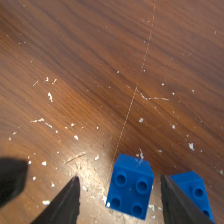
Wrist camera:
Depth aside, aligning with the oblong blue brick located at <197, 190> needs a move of 6.8 centimetres right and 1.5 centimetres down.
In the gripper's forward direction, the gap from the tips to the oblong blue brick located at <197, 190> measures 0.6 centimetres.
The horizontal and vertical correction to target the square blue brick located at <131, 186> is 1.1 centimetres right and 0.1 centimetres down.
